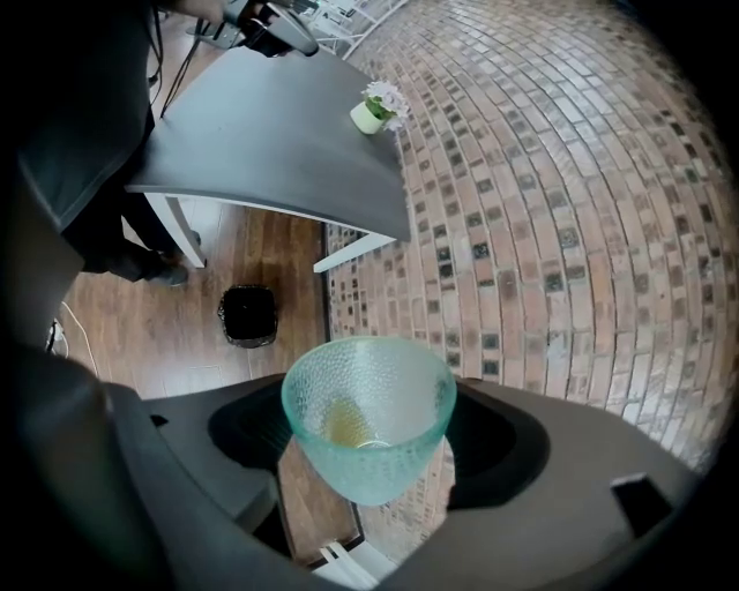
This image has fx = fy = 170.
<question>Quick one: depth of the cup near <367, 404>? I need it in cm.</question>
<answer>9.9 cm</answer>
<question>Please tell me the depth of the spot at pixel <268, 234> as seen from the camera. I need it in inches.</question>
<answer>38.3 in</answer>
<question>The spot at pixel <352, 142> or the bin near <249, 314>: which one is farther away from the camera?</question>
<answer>The bin near <249, 314></answer>
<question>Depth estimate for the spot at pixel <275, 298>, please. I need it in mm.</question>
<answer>966 mm</answer>
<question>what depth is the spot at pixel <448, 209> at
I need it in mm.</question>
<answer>506 mm</answer>
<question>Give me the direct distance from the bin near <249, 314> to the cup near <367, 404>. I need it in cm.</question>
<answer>92.5 cm</answer>
